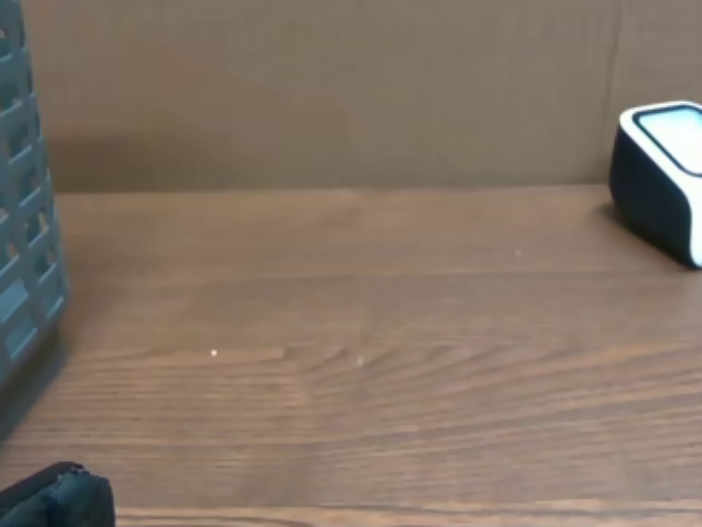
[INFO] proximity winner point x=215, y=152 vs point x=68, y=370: point x=68, y=370
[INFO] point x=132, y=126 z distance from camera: 64.9 cm
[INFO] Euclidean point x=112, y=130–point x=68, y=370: 32.1 cm
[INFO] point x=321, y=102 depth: 61.0 cm
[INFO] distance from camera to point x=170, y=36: 60.1 cm
